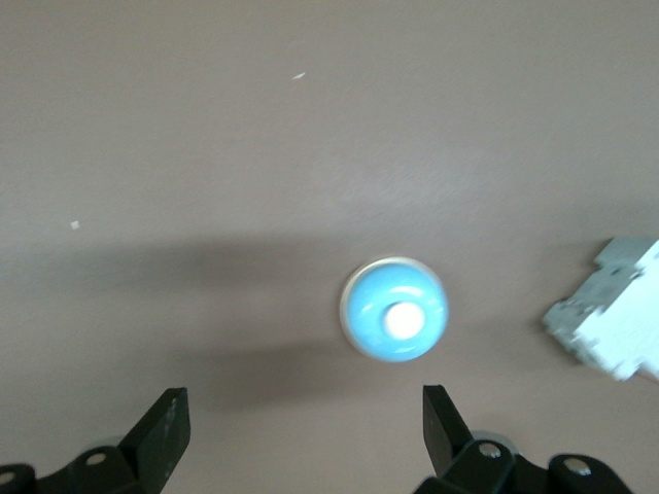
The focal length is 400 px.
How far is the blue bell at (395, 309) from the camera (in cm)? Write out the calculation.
Actual size ~ 6.2 cm
Edge pixels: (340, 309), (447, 309)
Size in the image = 447 - 340 = 107 px
Depth = focal length * actual size / size in the image = 400 * 6.2 / 107 = 23.2 cm
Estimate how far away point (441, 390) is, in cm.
14.0
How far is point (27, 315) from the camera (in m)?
0.24
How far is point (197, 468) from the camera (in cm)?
25.2
